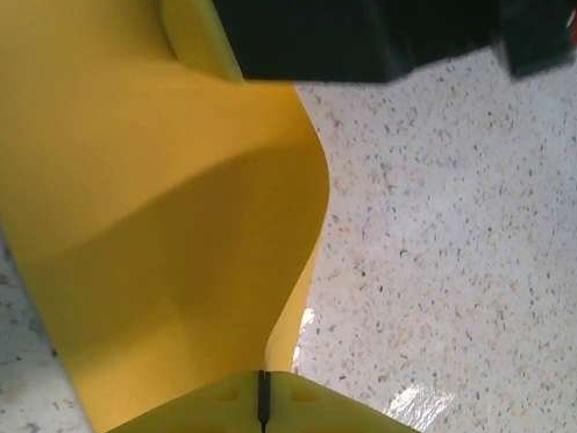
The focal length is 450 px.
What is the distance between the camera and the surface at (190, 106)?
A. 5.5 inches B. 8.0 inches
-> A
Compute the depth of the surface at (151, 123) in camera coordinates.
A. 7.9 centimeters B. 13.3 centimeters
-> B
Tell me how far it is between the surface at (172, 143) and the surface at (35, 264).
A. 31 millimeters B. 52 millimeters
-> B
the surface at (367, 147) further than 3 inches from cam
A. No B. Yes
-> B
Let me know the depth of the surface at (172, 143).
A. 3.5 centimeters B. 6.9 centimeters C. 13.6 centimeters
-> C
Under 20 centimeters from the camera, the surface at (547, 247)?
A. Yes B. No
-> B
